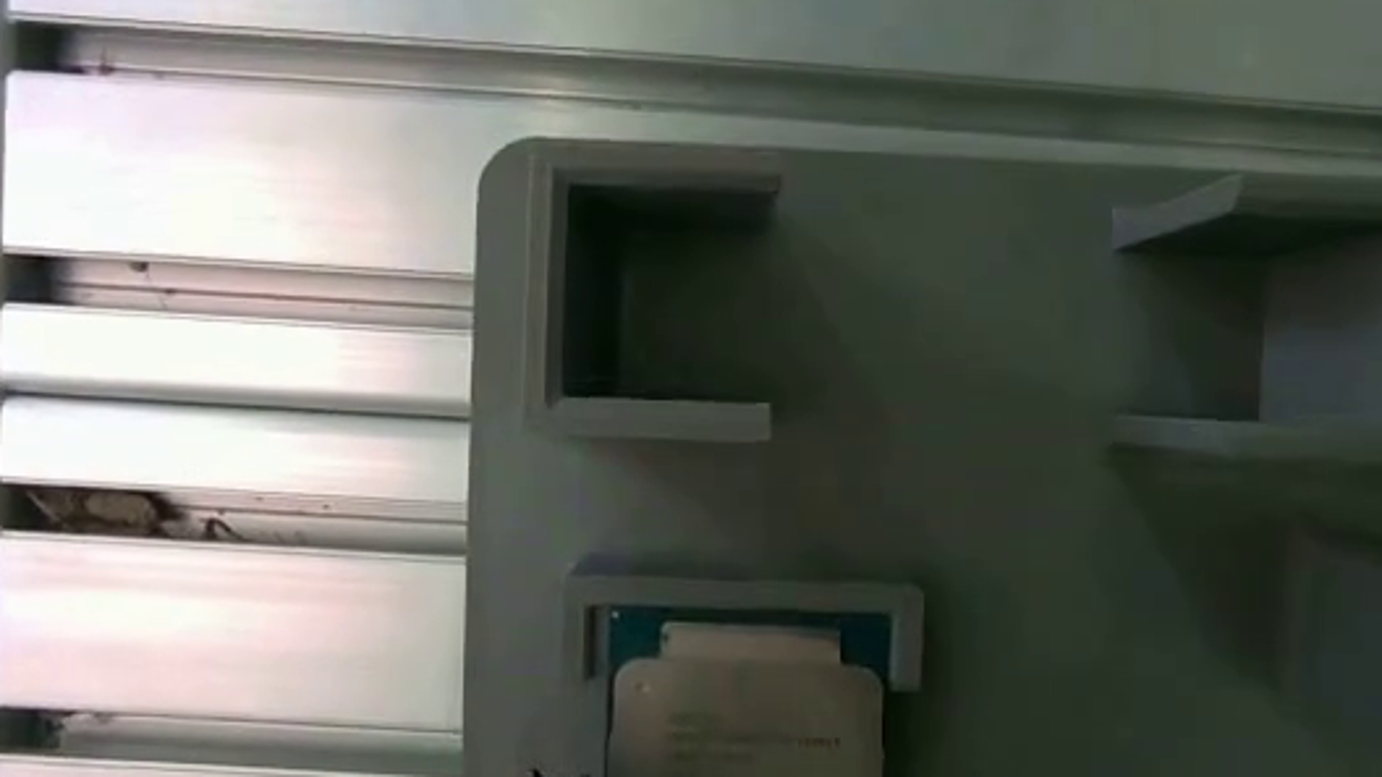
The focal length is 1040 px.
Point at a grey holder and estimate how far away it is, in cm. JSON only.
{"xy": [1299, 317], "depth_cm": 16.6}
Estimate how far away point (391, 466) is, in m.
0.181
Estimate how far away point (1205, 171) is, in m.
0.177
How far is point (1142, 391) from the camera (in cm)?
17.7
